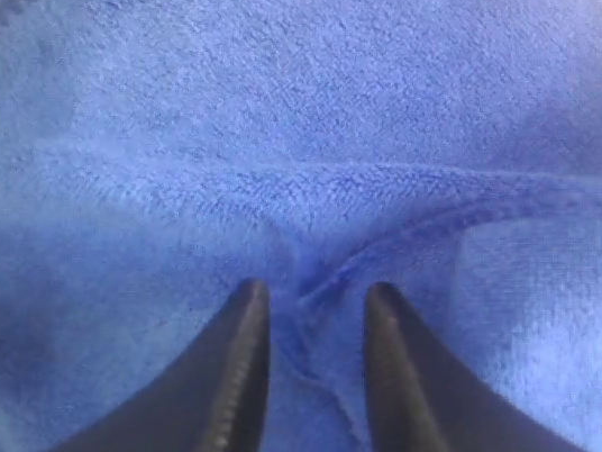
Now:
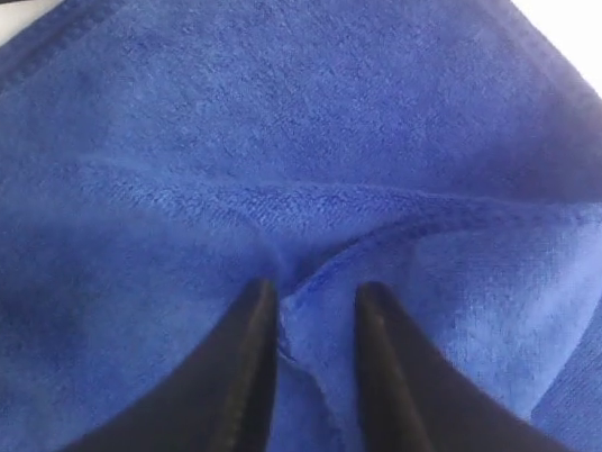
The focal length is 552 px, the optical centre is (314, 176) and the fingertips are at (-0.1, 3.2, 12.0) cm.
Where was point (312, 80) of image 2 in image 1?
[318, 36]
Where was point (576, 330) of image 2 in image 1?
out of view
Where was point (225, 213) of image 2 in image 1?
[213, 205]
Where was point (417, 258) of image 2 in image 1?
[463, 255]
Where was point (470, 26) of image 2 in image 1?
out of view
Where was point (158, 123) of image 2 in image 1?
[134, 97]
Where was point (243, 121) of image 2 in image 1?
[234, 91]
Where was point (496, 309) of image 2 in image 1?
[569, 326]
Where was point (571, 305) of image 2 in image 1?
out of view
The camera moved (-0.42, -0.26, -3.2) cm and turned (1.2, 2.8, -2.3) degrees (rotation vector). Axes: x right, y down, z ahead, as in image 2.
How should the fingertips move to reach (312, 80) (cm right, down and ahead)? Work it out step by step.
In image 1: (318, 36)
Lens distortion: small
Corrected for the turn = (318, 36) rotated by (-1.2, -2.8, 2.3) degrees = (296, 48)
Disparity in y = 48 - 80 = -32 px
Pixels from centre = 48 - 176 = -128 px
Depth = (focal length * move down - pixels from centre * move ahead) / disparity = (552 * (-0.26) - (-128) * (-3.2)) / (-32) = (-143.52 - 409.6) / (-32) = -553.12 / (-32) = 17.3 cm
Right of the camera = (x - centre x) * depth / focal length = (312 - 314) * 17.3 / 552 = -0.1 cm
Down from the camera = (y - centre y) * depth / focal length = (80 - 176) * 17.3 / 552 = -3.0 cm
From the fingertips = (right, down, depth) - fingertips = (-0.1, -3.0, 17.3) - (-0.1, 3.2, 12.0) = (0.0, -6.2, 5.3) cm
Between the fingers? no
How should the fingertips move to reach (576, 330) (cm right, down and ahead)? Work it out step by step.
In image 1: out of view, so can't triangulate
Estimated depth: about 14.2 cm
Right of the camera = (x - centre x) * depth / focal length = (576 - 314) * 14.2 / 552 = 6.7 cm
Down from the camera = (y - centre y) * depth / focal length = (330 - 176) * 14.2 / 552 = 4.0 cm
From the fingertips = (right, down, depth) - fingertips = (6.7, 4.0, 14.2) - (-0.1, 3.2, 12.0) = (6.8, 0.8, 2.2) cm
Between the fingers? no
